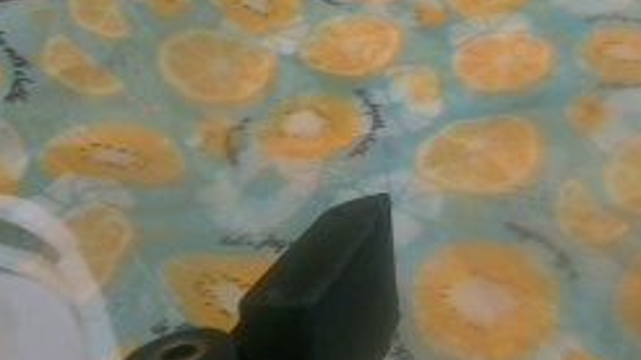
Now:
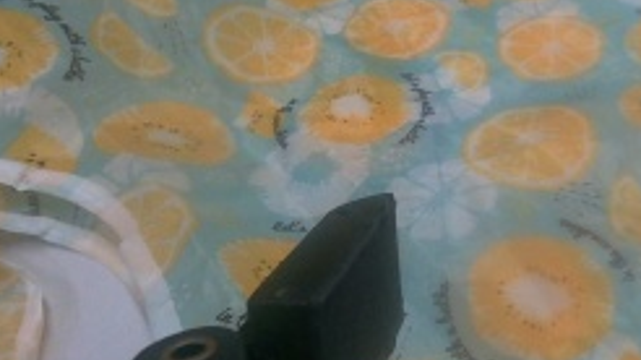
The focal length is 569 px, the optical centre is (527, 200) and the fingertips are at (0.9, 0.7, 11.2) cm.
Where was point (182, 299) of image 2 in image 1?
[117, 313]
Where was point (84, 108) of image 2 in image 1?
[29, 129]
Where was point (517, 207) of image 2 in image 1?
[463, 212]
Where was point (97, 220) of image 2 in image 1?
[39, 240]
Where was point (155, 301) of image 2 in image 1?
[90, 316]
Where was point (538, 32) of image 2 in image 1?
[489, 46]
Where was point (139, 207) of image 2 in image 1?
[80, 225]
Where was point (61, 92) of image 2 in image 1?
[3, 114]
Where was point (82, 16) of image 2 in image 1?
[28, 40]
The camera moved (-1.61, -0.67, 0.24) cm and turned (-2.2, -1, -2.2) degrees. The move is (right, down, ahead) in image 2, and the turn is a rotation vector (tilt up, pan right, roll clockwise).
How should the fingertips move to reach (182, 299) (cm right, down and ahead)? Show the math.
Match in image 1: (117, 313)
Lens distortion: small
Without the rotation = (117, 313) rotated by (2.2, 1, 2.2) degrees = (131, 274)
Parallax in x = 131 - 182 = -51 px
Pixels from centre = 131 - 527 = -396 px
Depth = (focal length · move right - pixels from centre · move ahead) / parallax = (569 · (-1.61) - (-396) · 0.24) / (-51) = (-916.09 - (-95.04)) / (-51) = -821.05 / (-51) = 16.1 cm
Right of the camera = (x - centre x) · depth / focal length = (182 - 527) · 16.1 / 569 = -9.8 cm
Down from the camera = (y - centre y) · depth / focal length = (299 - 200) · 16.1 / 569 = 2.8 cm
Offset = (right, down, depth) - fingertips = (-9.8, 2.8, 16.1) - (0.9, 0.7, 11.2) = (-10.7, 2.1, 4.9) cm
Between the fingers? no
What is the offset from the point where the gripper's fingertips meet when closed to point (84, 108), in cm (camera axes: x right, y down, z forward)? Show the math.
Match in image 1: (29, 129)
Lens distortion: small
Without the rotation = (29, 129) rotated by (2.2, 1, 2.2) degrees = (47, 89)
Parallax in x = 47 - 84 = -37 px
Pixels from centre = 47 - 527 = -480 px
Depth = (focal length · move right - pixels from centre · move ahead) / parallax = (569 · (-1.61) - (-480) · 0.24) / (-37) = (-916.09 - (-115.2)) / (-37) = -800.89 / (-37) = 21.6 cm
Right of the camera ≈ -17.0 cm
Down from the camera ≈ -3.5 cm
Offset = (right, down, depth) - fingertips = (-17.0, -3.5, 21.6) - (0.9, 0.7, 11.2) = (-17.9, -4.2, 10.4) cm
Between the fingers? no
